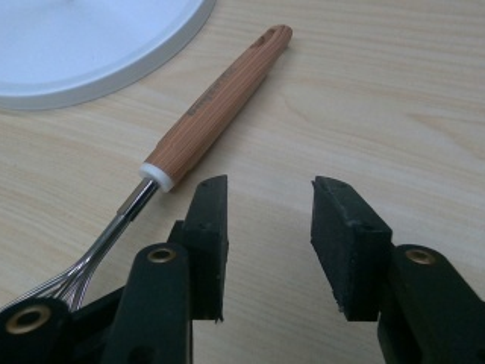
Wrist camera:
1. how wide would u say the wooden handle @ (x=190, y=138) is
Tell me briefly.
Best guess: 0.018 metres.
